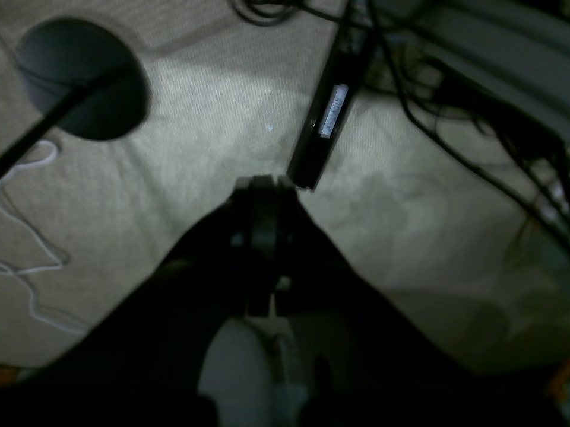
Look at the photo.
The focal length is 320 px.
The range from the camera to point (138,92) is twenty-nine inches.
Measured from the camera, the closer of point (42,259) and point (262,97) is point (262,97).
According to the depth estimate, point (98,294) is forty-seven inches from the camera.
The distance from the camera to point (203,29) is twenty-seven inches.
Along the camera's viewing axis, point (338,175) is thirty-seven inches out.
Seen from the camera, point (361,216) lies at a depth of forty-two inches.
